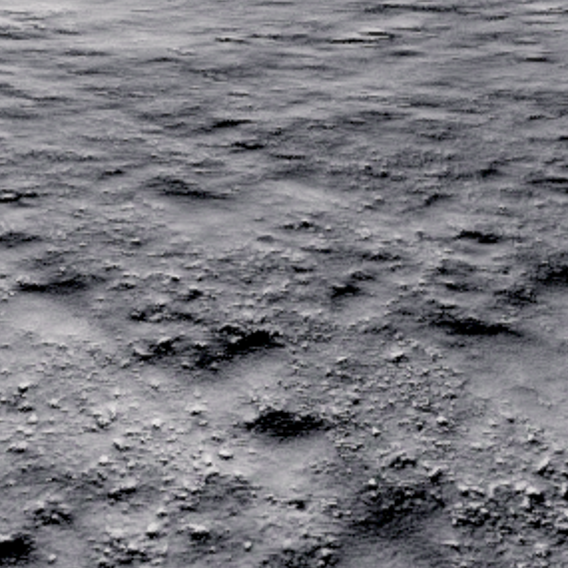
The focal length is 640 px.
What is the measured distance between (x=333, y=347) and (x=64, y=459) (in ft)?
8.89

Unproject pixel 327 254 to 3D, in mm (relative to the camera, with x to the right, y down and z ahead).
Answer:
(540, -420, 7943)

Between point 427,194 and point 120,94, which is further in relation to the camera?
point 120,94

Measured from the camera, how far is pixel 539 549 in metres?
5.11

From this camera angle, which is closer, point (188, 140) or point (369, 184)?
point (369, 184)

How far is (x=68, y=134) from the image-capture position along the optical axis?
10.4 meters

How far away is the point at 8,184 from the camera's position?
8794 millimetres

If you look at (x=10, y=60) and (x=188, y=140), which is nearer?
(x=188, y=140)

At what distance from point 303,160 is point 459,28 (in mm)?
9777

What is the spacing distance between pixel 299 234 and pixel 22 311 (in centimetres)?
343

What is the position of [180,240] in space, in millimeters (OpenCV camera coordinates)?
(-1295, -594, 7956)

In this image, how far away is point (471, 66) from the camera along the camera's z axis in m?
14.3

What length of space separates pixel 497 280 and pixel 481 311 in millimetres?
714

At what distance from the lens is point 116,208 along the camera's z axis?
8461mm

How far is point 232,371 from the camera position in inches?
247

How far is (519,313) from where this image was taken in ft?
23.8

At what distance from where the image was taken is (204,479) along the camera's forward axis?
531cm

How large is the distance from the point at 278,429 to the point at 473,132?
7.54 m

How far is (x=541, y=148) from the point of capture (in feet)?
35.2

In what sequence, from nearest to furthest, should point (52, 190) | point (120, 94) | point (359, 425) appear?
point (359, 425), point (52, 190), point (120, 94)

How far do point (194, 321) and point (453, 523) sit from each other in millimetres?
3073

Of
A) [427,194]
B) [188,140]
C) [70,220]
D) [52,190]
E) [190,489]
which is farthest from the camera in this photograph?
[188,140]

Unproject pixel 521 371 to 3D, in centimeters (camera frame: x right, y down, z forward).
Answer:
(234, 81, 653)
